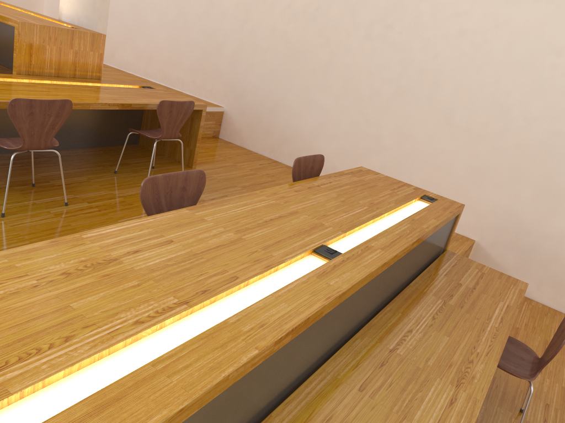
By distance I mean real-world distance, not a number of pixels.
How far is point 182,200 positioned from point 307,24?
3.53m

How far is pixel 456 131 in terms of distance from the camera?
176 inches

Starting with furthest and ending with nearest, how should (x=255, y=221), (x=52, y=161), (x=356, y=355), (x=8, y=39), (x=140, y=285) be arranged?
(x=8, y=39) > (x=52, y=161) > (x=255, y=221) > (x=356, y=355) > (x=140, y=285)

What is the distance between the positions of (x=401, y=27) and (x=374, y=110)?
0.80 metres

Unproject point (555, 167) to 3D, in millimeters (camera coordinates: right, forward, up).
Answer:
(2293, 4104, 368)

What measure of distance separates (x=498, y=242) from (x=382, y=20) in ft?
7.70

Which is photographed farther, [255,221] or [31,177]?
[31,177]

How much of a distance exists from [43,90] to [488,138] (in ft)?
11.8

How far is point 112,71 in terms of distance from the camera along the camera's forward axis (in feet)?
20.8

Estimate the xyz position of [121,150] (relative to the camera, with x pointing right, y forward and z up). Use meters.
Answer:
(-1.50, 4.54, 0.57)

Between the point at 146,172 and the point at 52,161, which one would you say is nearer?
the point at 52,161

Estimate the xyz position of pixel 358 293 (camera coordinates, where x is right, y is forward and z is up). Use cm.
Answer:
(29, 186, -31)

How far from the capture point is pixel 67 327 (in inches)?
45.1

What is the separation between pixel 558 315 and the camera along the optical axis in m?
4.18

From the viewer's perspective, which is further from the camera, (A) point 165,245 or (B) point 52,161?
(B) point 52,161

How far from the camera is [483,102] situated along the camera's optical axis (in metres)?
4.31

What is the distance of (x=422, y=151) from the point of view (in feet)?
15.3

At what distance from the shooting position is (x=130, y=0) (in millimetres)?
6341

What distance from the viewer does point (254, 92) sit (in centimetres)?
557

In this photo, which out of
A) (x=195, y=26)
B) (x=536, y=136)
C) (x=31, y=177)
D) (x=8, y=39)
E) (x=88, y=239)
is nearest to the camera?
(x=88, y=239)

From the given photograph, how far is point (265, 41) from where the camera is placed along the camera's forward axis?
538cm

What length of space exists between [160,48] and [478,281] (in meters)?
4.98

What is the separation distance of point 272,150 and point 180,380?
15.2ft
